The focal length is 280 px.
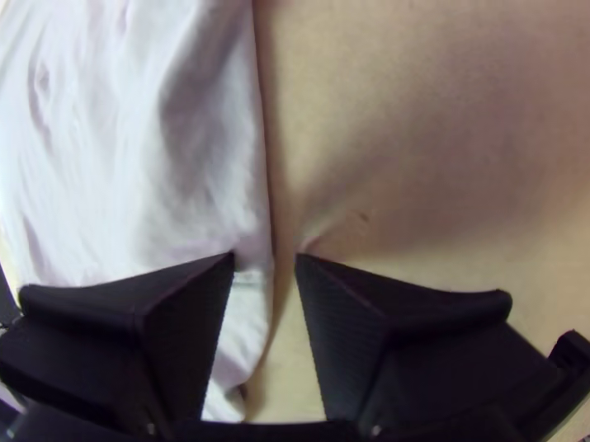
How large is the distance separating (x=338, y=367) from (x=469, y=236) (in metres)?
0.067

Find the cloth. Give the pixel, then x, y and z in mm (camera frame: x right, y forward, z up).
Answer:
(201, 180), at (-38, 111, 16)

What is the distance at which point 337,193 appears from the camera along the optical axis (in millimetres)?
105

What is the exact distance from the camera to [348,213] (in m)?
0.106

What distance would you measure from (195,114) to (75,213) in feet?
0.515

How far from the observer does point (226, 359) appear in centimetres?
15.2

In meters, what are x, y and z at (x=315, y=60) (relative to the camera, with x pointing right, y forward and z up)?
(0.009, 0.091, 0.058)

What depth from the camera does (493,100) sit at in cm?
7.5

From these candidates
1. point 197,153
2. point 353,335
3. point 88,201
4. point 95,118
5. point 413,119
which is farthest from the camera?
point 88,201

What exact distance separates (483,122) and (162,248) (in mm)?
146

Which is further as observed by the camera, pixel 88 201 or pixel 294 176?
pixel 88 201

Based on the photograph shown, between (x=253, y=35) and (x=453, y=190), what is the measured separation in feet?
0.317

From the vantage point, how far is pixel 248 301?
132 mm

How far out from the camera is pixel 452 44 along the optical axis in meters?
0.074

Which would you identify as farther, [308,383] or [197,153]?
[308,383]

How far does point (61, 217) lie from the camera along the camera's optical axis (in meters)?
0.190

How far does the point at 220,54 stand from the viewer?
9.7 cm

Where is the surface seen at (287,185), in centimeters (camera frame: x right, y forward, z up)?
(-0.3, 11.1, 1.4)
